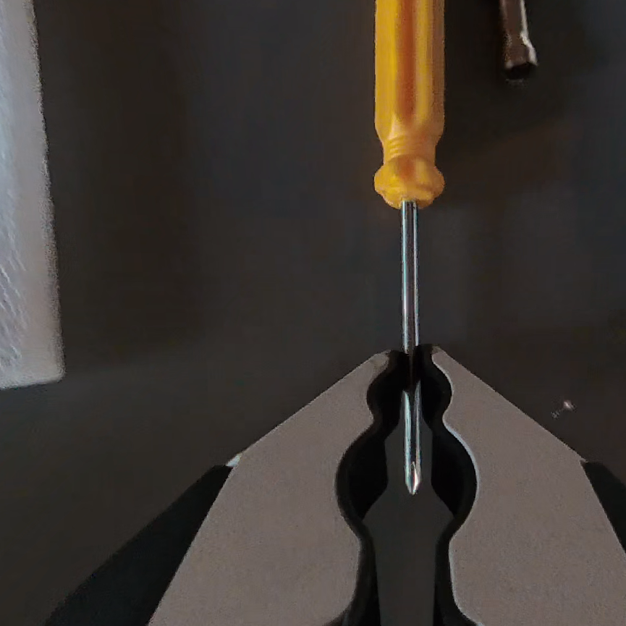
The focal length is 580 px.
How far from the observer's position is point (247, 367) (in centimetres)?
15.6

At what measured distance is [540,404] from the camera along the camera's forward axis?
15.0 centimetres

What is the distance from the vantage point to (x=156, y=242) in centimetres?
16.4

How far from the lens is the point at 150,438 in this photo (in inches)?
6.02

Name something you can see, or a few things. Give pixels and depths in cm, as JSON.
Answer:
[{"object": "orange-handled screwdriver", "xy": [409, 66], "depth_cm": 15.5}, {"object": "white foam block", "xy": [7, 134], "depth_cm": 15.8}, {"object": "dark grey table", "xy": [210, 239], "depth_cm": 16.4}]

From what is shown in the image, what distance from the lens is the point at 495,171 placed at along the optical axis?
0.540 ft

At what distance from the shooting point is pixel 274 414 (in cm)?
15.3

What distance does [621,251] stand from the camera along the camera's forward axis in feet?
0.519
